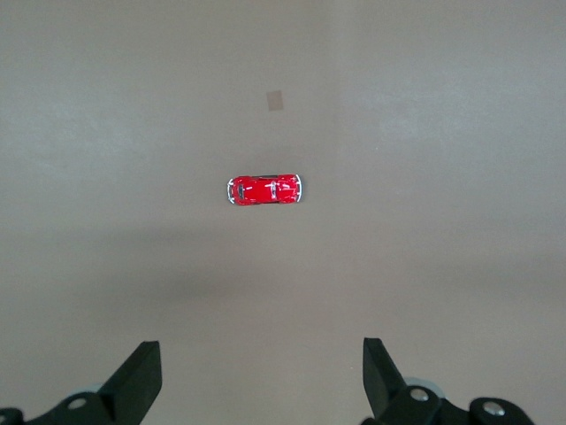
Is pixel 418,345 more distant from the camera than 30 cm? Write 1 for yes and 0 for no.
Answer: 1
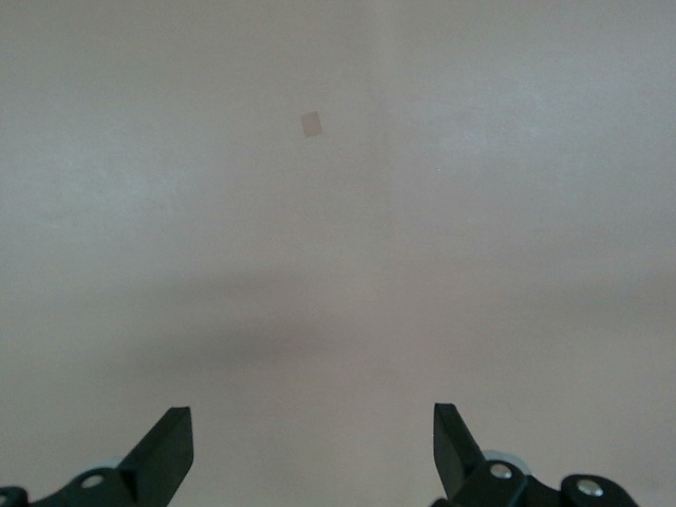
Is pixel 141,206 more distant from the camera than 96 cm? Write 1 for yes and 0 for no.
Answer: 0
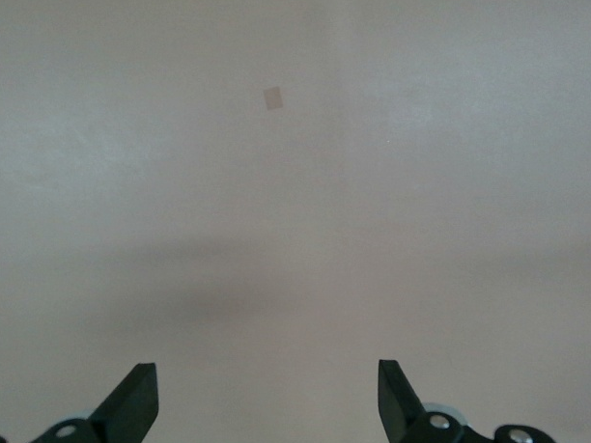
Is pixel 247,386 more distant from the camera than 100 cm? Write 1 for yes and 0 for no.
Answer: 0
